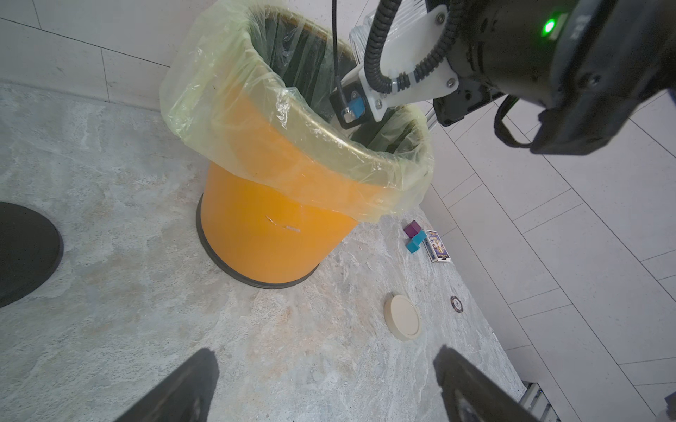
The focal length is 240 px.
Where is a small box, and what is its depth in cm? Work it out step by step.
Pixel: (437, 252)
Endpoints: (427, 230), (441, 261)
Apparent size = sqrt((441 - 427)^2 + (261 - 230)^2) = 34 px
True size: about 8.8 cm
Depth = focal length * true size / apparent size = 240 * 8.8 / 34 = 62.1 cm
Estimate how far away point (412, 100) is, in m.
0.213
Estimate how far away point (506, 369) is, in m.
0.564
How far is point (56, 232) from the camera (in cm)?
26.7
